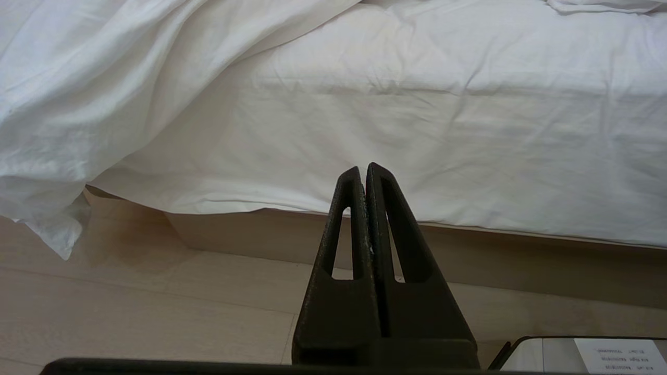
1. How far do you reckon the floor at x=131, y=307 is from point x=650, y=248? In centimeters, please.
Best guess: 107.0 centimeters.
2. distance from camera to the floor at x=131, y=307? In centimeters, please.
It's 85.0 centimeters away.
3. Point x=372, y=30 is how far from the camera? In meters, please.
Roughly 0.447 meters from the viewpoint.
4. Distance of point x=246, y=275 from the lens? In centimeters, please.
About 87.2 centimeters.
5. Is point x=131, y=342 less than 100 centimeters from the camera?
yes
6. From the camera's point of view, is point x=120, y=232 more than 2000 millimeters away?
no
